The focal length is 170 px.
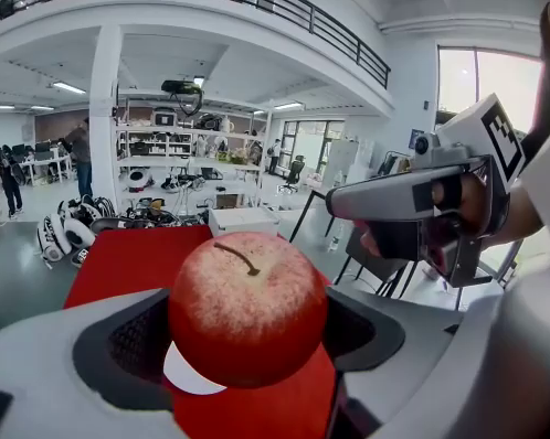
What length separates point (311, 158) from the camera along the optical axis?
5.647 meters

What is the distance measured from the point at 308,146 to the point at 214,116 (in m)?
4.426

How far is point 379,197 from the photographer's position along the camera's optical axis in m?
0.112

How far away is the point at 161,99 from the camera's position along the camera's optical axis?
5.380 ft

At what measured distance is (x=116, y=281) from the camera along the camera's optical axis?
0.973 feet

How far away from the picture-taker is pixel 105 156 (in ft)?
3.889

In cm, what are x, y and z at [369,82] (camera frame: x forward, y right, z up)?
(255.7, 200.3, 264.7)

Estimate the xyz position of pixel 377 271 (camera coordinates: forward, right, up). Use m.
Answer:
(1.077, 0.708, -0.363)

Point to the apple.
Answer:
(247, 309)

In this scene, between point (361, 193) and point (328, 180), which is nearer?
point (361, 193)

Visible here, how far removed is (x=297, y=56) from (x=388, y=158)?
10.005ft

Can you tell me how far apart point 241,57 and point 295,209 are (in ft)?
10.610

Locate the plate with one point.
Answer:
(192, 371)

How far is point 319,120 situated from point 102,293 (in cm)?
636.5

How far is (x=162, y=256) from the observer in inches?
16.89

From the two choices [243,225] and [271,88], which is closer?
[243,225]

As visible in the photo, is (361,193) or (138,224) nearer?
(361,193)

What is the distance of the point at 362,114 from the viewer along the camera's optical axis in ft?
12.785

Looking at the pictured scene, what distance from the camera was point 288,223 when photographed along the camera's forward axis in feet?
9.232
